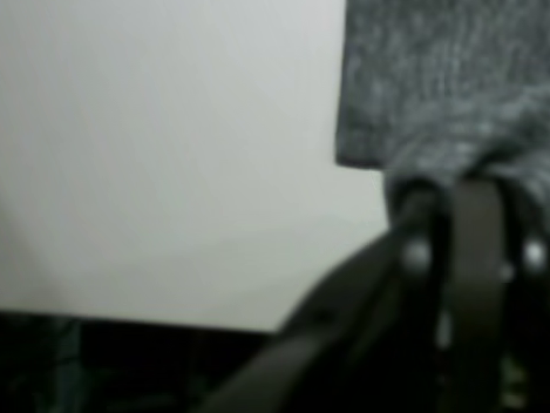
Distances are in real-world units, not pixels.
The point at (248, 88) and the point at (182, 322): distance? 70 mm.
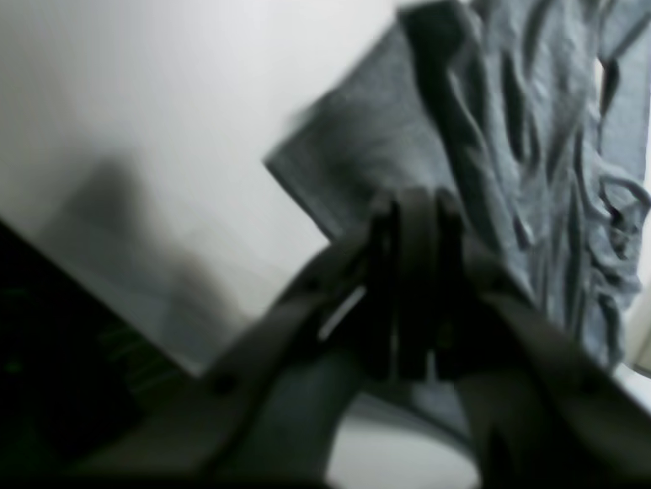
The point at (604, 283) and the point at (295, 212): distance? 472 mm.
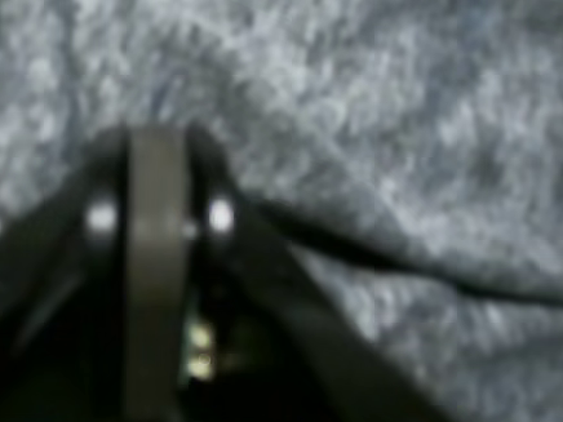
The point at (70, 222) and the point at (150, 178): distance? 13 mm.
